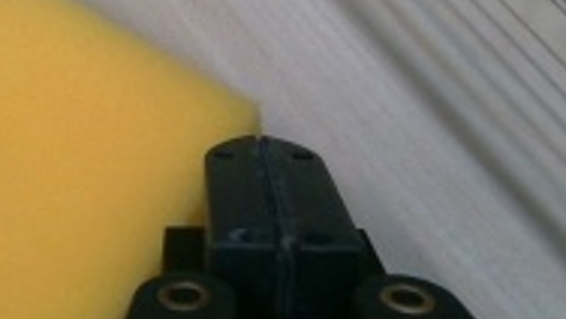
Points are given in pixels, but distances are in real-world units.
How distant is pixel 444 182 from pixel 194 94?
2.04 inches

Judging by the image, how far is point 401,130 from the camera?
13.6 cm

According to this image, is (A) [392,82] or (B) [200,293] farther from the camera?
(A) [392,82]

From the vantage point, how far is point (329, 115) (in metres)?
0.137

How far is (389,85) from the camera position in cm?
14.0

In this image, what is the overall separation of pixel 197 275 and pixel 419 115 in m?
0.077

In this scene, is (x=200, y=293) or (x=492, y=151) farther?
(x=492, y=151)

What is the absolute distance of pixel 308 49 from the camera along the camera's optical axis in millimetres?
142

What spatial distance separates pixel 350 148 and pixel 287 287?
0.206 ft

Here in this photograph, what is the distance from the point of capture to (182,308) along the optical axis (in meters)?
0.067

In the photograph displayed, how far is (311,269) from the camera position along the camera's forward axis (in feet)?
0.247

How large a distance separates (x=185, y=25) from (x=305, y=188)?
6.9 cm

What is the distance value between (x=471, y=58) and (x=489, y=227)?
0.035 m

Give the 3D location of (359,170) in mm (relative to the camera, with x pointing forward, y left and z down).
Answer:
(134, -15, 2)

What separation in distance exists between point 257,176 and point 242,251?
0.057 ft

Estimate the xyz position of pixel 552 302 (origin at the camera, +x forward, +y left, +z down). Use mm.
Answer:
(126, -48, 26)

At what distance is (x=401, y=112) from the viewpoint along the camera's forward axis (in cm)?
13.8

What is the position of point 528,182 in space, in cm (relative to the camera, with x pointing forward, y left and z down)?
(13.4, -4.6, 0.4)

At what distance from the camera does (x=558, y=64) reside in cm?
14.2

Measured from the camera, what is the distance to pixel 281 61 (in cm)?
14.1
